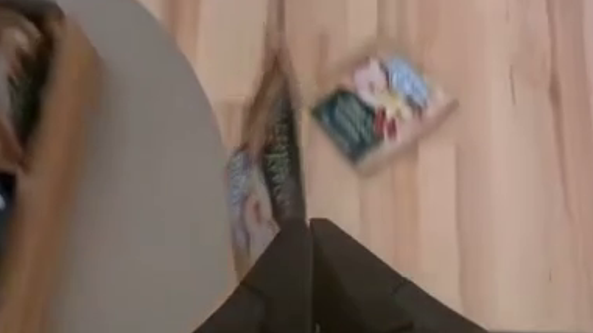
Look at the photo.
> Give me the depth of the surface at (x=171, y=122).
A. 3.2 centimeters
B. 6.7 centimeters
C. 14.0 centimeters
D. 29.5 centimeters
D.
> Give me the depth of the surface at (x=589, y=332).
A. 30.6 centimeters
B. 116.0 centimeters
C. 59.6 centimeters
A.
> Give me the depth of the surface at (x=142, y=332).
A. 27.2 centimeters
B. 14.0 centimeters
A.
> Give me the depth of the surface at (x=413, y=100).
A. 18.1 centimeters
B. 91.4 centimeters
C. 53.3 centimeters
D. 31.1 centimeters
D.
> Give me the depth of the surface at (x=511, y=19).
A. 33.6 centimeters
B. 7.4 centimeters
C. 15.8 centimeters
A.
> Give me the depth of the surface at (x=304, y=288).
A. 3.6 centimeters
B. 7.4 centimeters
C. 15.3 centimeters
B.
